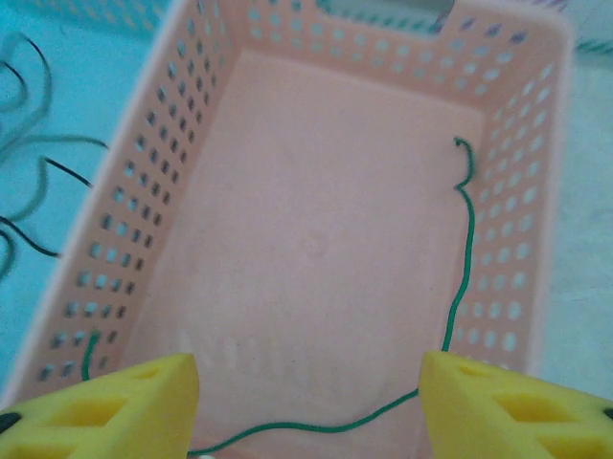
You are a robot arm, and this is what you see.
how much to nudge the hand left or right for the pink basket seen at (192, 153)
Left by 7.7 cm
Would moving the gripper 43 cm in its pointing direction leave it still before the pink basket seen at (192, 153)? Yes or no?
No
